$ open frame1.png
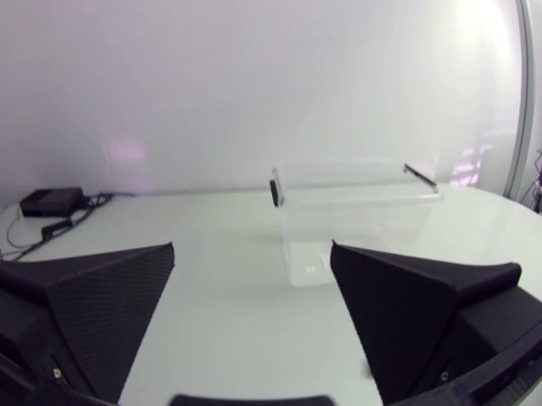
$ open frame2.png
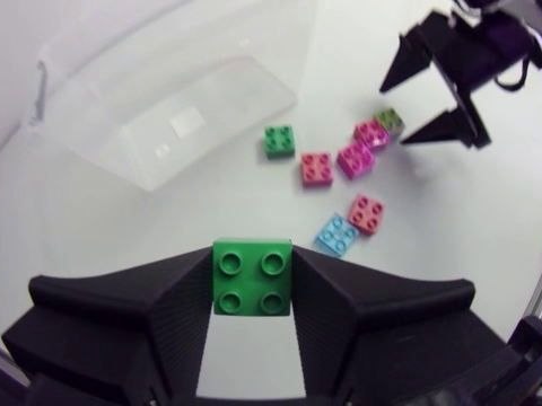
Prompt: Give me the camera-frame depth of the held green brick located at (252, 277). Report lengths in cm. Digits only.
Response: 9.8

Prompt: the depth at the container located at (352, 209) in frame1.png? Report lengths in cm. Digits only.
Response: 34.6

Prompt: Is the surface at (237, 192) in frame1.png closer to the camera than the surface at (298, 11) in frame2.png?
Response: No

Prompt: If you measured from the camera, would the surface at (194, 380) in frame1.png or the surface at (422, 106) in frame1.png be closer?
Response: surface at (194, 380) in frame1.png

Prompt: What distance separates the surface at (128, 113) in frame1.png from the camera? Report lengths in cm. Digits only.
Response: 64.3

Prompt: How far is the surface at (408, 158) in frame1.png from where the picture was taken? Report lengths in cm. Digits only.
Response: 84.4

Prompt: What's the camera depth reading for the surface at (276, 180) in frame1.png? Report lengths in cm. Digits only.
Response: 43.7

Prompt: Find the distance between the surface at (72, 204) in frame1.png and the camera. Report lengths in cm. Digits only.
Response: 61.8

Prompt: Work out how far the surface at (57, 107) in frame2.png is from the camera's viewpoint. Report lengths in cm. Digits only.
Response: 11.1

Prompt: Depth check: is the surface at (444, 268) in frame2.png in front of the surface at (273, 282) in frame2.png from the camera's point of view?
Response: No

